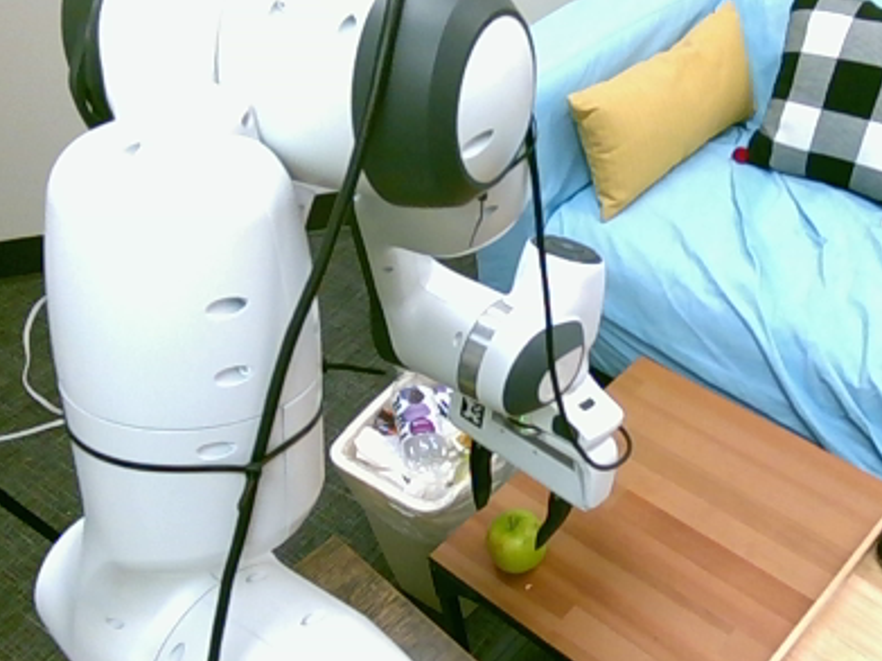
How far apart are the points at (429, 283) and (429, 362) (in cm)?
6.9
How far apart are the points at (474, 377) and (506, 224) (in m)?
0.206
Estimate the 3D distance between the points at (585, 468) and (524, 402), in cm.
13.9
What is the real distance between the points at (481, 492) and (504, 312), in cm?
31.0
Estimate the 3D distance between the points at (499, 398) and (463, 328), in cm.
6.7
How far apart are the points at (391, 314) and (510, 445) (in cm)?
22.9
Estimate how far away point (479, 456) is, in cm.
99.5
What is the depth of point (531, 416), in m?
0.878
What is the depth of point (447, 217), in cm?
56.1
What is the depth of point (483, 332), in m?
0.757
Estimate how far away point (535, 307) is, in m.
0.772
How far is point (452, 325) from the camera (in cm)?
76.6
